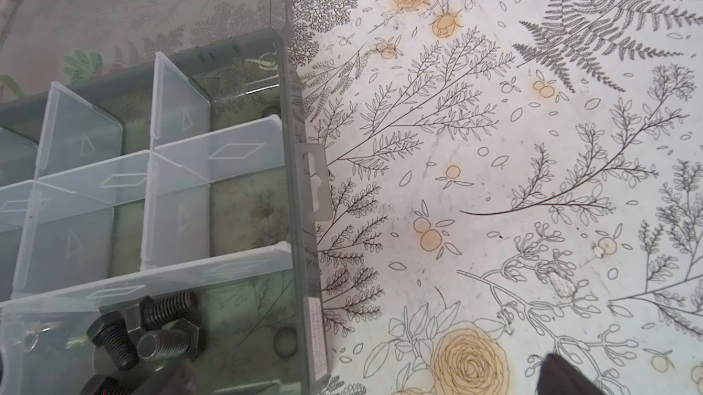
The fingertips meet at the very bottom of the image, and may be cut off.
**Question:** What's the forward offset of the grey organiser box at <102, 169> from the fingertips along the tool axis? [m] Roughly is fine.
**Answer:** 0.12 meters.

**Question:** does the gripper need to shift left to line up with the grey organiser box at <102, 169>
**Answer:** Yep.

